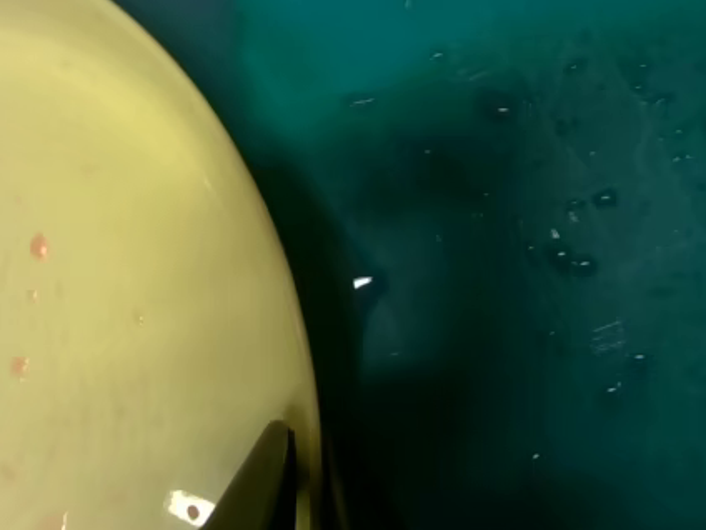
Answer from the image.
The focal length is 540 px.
Operator: How far away does pixel (650,140) sit from the point where this was shot (cm)? No need to be exact. Answer in JSON.
Robot: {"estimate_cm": 9}
Operator: camera to pixel (378,395) distance pls
(in cm) No need to be exact. Answer in JSON.
Robot: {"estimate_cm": 10}
Operator: From the camera, how far is pixel (65,57) (cm)? No need to be exact. Answer in JSON.
Robot: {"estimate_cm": 10}
Operator: What depth does the camera see pixel (641,342) at (cm)? No need to be exact. Answer in JSON.
Robot: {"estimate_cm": 9}
